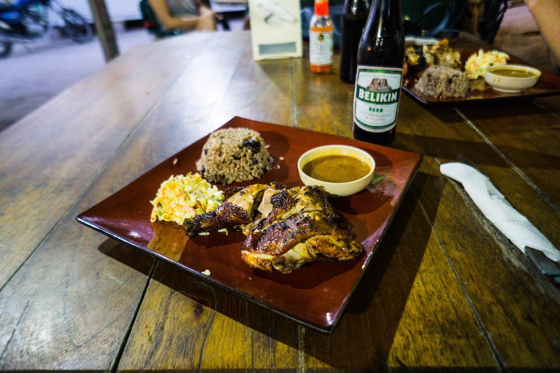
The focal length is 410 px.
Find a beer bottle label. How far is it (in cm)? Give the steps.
Location: (377, 98)
Edges: (373, 131), (380, 66)
Size in pixels = sqrt((380 - 373)^2 + (131 - 66)^2) = 65 px
Real size: about 8.0 cm
Distance from the camera = focal length * real size / size in pixels = 410 * 8.0 / 65 = 50.5 cm
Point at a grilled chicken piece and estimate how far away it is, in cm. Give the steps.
Location: (282, 226)
Edges: (186, 220), (363, 246)
Size in pixels = sqrt((363 - 186)^2 + (246 - 220)^2) = 179 px
Real size: about 15.9 cm
Distance from the camera = focal length * real size / size in pixels = 410 * 15.9 / 179 = 36.4 cm
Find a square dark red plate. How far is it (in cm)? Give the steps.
Location: (222, 251)
Edges: (79, 221), (387, 226)
Size in pixels = sqrt((387 - 79)^2 + (226 - 221)^2) = 308 px
Real size: about 29.9 cm
Distance from the camera = focal length * real size / size in pixels = 410 * 29.9 / 308 = 39.8 cm
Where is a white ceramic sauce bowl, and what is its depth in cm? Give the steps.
Location: (337, 186)
Edges: (297, 165), (373, 174)
Size in pixels = sqrt((373 - 297)^2 + (174 - 165)^2) = 77 px
Real size: about 8.2 cm
Distance from the camera = focal length * real size / size in pixels = 410 * 8.2 / 77 = 43.7 cm
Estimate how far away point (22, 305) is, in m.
0.35
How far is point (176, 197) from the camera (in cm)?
42.3
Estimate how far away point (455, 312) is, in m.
0.32
